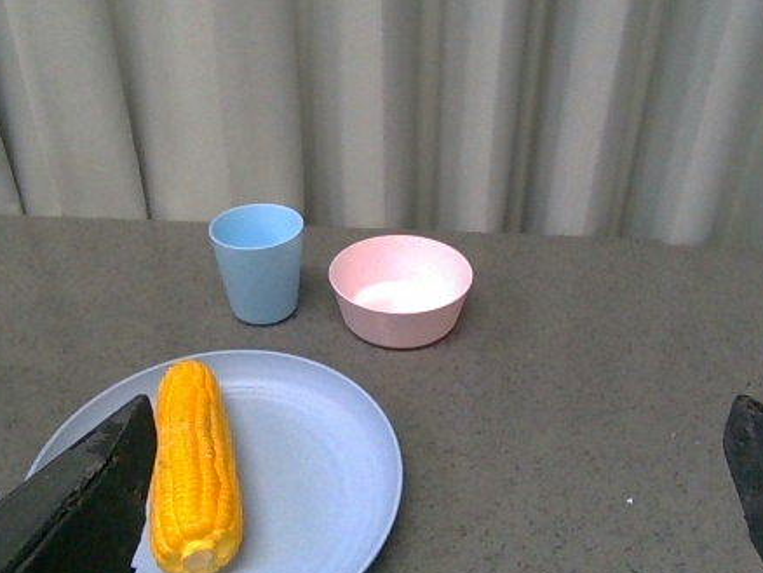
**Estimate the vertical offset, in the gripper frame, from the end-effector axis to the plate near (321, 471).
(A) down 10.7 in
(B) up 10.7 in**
(A) down 10.7 in

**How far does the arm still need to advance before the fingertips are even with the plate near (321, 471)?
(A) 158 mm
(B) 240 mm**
(B) 240 mm

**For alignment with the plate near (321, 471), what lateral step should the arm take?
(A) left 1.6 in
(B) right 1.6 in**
(A) left 1.6 in

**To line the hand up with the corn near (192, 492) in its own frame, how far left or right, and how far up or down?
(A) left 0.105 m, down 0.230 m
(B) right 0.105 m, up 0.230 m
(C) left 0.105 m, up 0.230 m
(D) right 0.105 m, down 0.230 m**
(A) left 0.105 m, down 0.230 m

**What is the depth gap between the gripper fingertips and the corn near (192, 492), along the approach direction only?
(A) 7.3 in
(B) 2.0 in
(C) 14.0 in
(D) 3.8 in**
(A) 7.3 in

